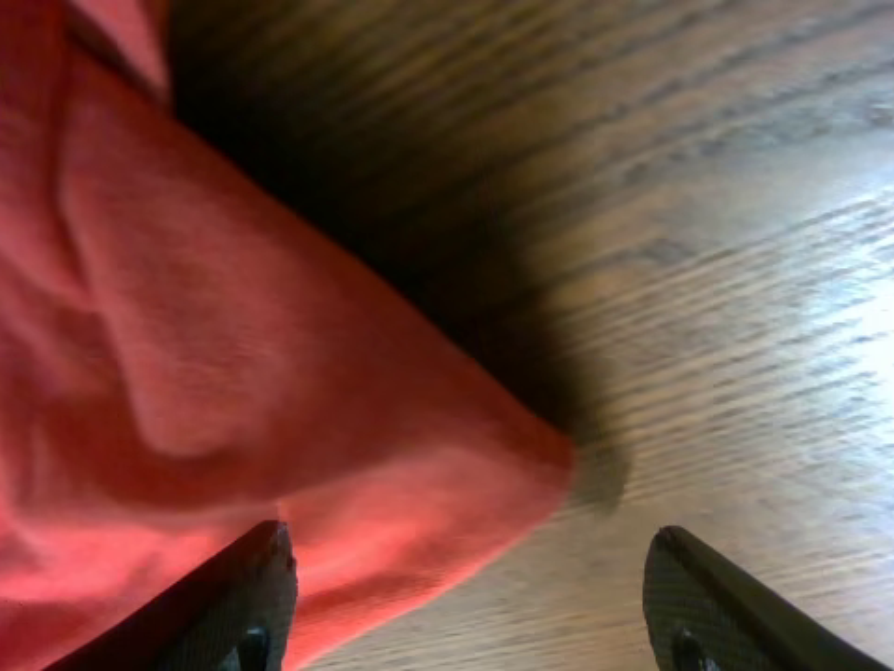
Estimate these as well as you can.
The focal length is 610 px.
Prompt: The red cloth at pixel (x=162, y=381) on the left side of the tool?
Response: yes

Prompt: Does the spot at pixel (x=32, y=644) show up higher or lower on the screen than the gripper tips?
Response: lower

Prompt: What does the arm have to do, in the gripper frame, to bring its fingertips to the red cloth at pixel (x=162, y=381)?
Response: 1.8 inches to the left, 1.0 inches up, 0.3 inches forward

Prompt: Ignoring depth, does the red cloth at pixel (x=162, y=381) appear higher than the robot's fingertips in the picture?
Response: yes

